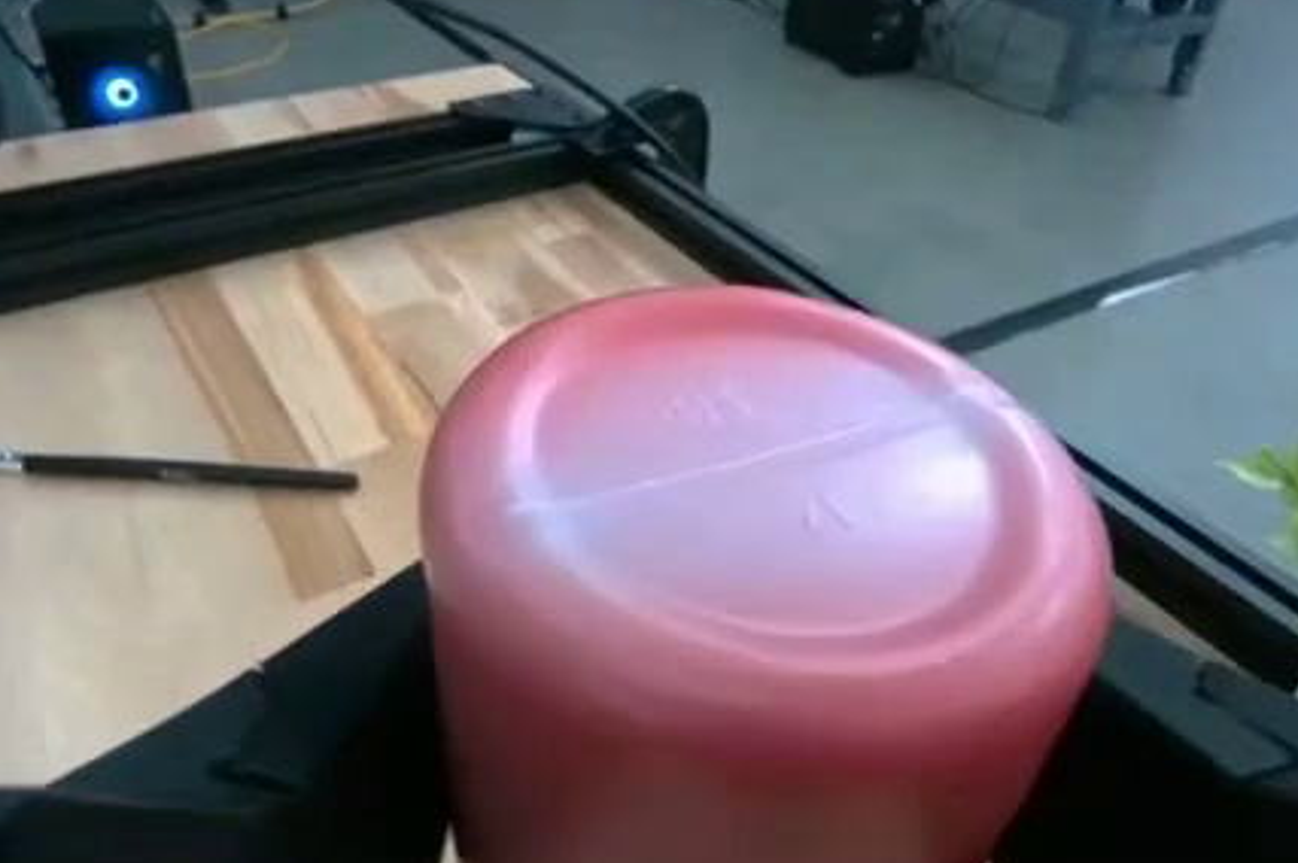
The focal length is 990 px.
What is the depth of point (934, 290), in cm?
207.5
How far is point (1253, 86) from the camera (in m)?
3.130
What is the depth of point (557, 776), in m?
0.065
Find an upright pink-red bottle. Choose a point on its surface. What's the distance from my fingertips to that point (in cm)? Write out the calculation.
Where the fingertips would meet: pixel (722, 590), depth ≈ 10.9 cm
Upright pink-red bottle: pixel (767, 615), depth ≈ 6.2 cm
Ahead = object depth − fingertip depth = 6.2 − 10.9 = -4.7 cm
Right of the fingertips ≈ -0.2 cm
Down from the fingertips ≈ -0.6 cm
Distance = √(ahead² + right² + down²) = √((-4.7)² + (-0.2)² + (-0.6)²) = 4.7 cm
